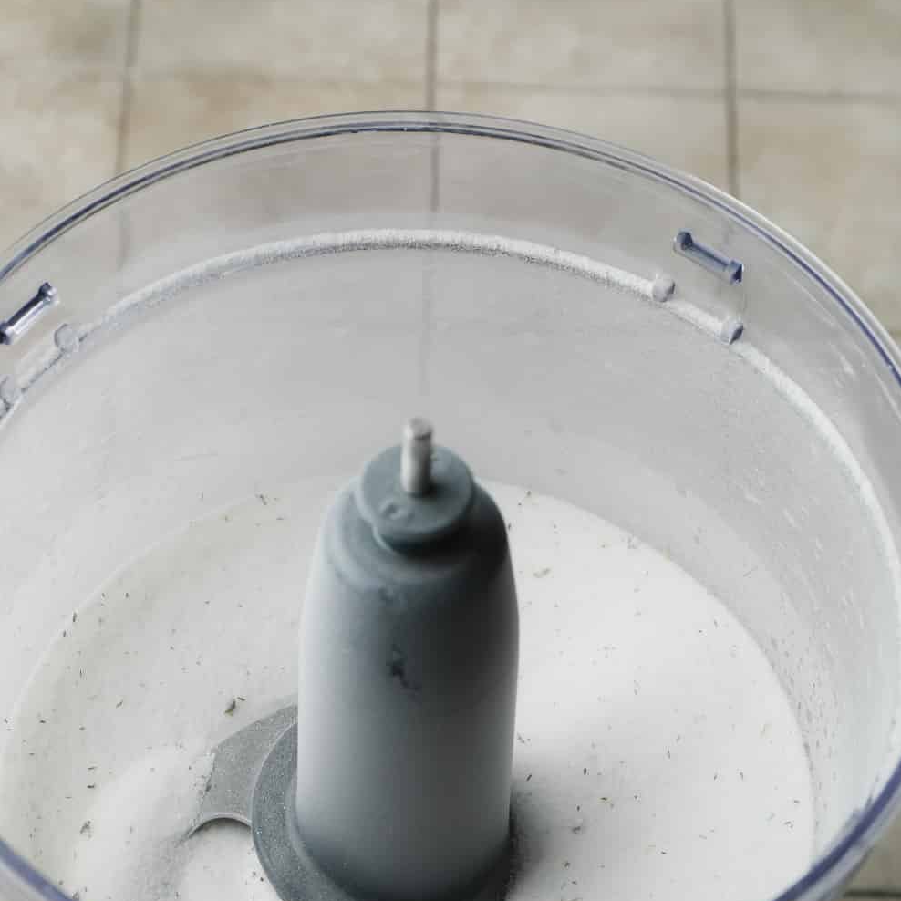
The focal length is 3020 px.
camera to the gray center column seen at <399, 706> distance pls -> 0.595m.
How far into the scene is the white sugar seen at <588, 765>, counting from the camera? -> 0.672m.
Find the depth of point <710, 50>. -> 0.990m.
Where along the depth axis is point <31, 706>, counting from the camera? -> 0.681m.
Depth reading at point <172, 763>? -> 0.672m.
